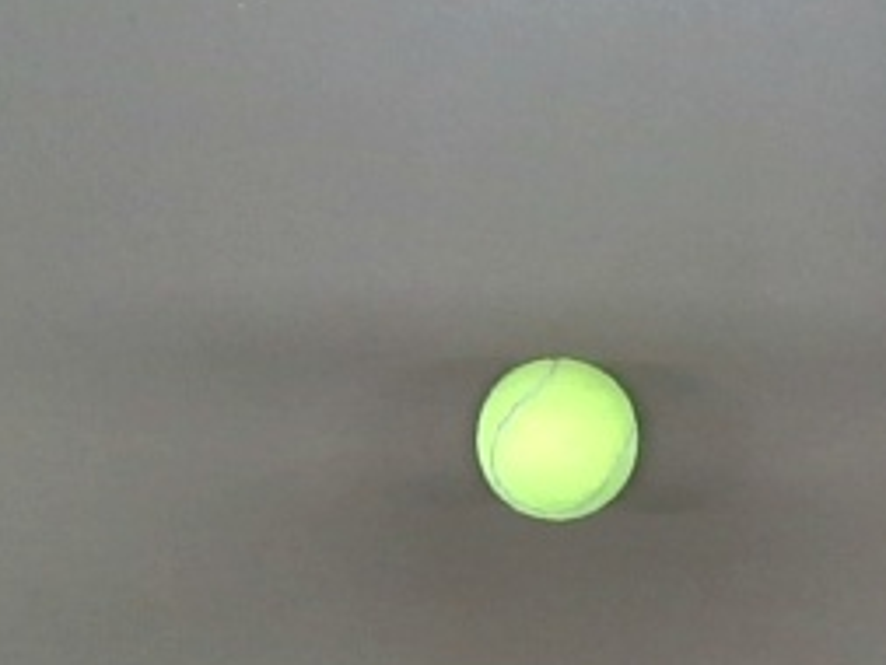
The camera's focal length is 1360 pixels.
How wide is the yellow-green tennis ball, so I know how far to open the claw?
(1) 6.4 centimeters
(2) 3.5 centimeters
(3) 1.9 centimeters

1

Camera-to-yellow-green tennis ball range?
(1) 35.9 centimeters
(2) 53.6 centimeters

2

